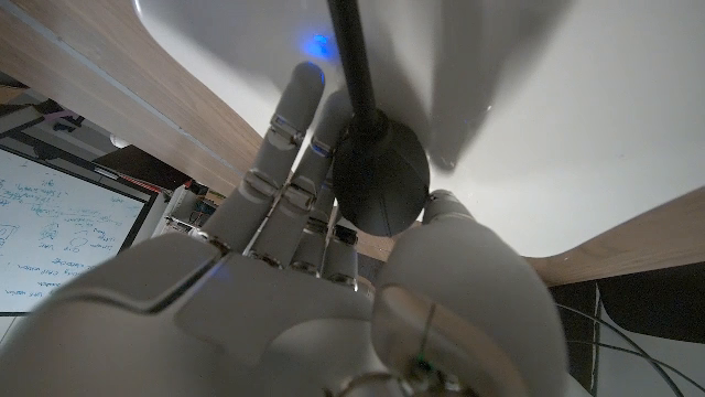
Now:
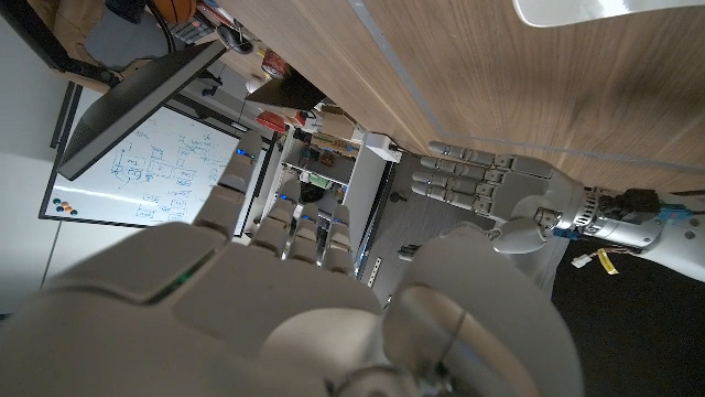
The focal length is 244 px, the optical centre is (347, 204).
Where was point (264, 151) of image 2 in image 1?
[142, 203]
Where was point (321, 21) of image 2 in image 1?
[155, 132]
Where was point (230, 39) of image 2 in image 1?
hidden
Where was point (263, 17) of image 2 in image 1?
[85, 109]
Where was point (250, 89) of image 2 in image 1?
[115, 143]
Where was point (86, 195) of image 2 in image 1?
out of view
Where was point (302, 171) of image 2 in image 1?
[192, 228]
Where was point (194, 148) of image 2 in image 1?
[22, 195]
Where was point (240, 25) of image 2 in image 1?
hidden
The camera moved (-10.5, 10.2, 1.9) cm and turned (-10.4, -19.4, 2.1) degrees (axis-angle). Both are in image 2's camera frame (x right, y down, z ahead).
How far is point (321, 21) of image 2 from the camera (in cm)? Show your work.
Same point in image 1: (155, 132)
Lens distortion: small, but non-square pixels can throw off triangulation
Depth ≈ 36.1 cm
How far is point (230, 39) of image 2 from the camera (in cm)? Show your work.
Same point in image 1: hidden, so can't triangulate
Depth ≈ 77.5 cm
